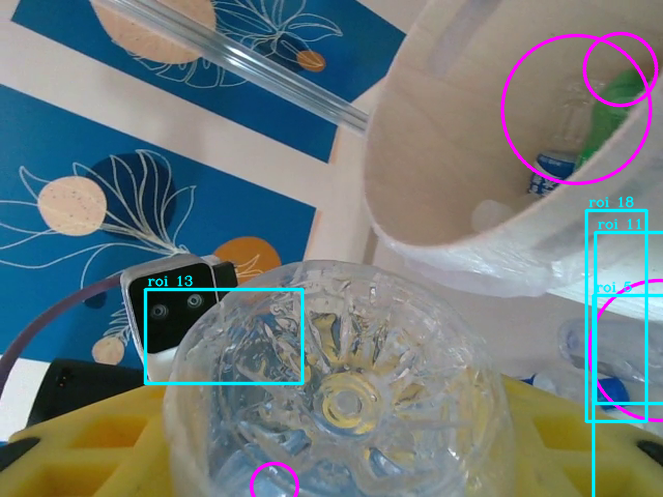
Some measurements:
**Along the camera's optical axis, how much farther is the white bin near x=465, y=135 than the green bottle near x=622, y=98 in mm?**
~100 mm

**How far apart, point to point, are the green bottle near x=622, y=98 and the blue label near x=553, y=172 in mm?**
~91 mm

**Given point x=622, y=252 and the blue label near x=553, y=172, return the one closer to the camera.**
point x=622, y=252

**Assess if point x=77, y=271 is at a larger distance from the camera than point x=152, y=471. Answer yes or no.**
yes

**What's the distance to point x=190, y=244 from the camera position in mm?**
~771 mm

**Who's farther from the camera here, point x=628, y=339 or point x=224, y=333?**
point x=628, y=339

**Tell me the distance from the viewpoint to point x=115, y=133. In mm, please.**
~726 mm

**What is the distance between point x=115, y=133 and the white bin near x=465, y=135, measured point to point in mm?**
~617 mm

